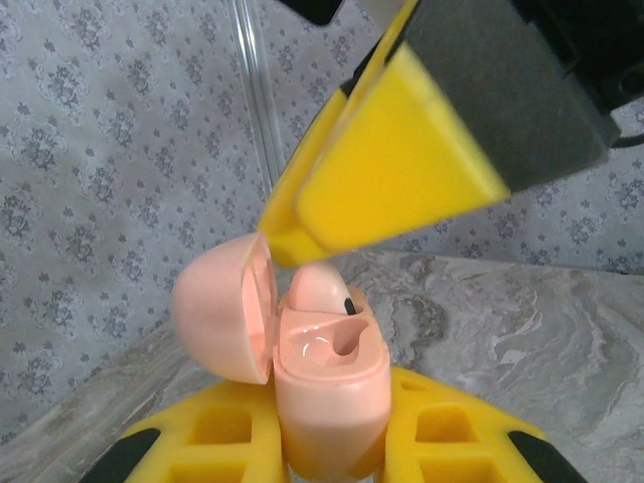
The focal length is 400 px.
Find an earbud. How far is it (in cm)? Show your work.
Position in the image: (317, 287)
Endpoints: (291, 284), (348, 290)
Size in the image = √((348 - 291)² + (290 - 284)²) = 57 px
Physical size ≈ 1.3 cm
Depth = focal length × physical size / size in the image = 400 × 1.3 / 57 = 9.1 cm
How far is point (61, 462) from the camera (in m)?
0.412
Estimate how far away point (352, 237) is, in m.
0.082
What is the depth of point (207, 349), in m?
0.066
